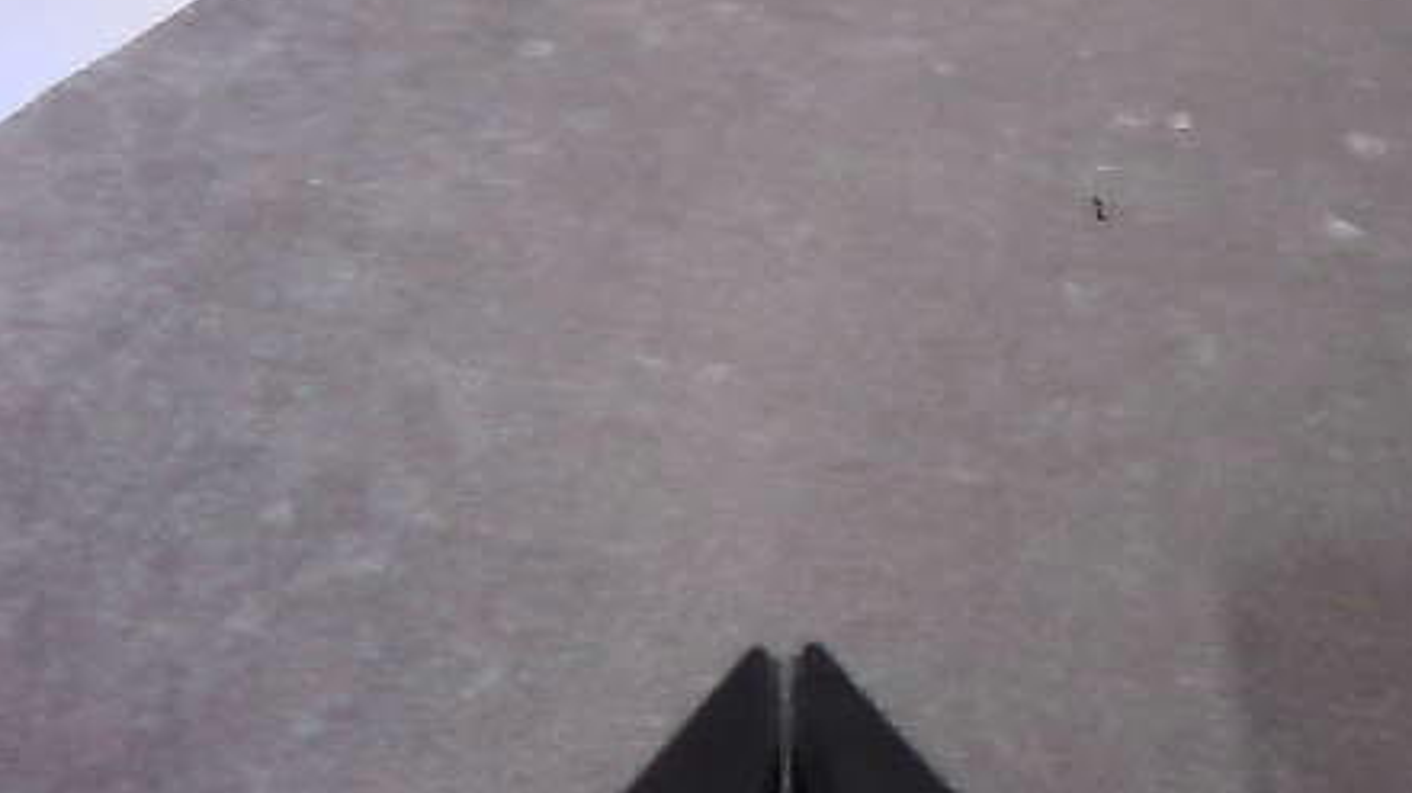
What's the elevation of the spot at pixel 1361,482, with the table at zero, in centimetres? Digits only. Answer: 0.0
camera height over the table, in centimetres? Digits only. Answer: 21.4
